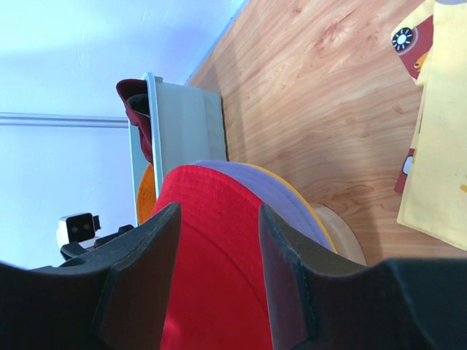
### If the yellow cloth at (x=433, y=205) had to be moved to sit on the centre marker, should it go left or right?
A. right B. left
B

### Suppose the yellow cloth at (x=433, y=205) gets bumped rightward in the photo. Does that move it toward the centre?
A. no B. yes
A

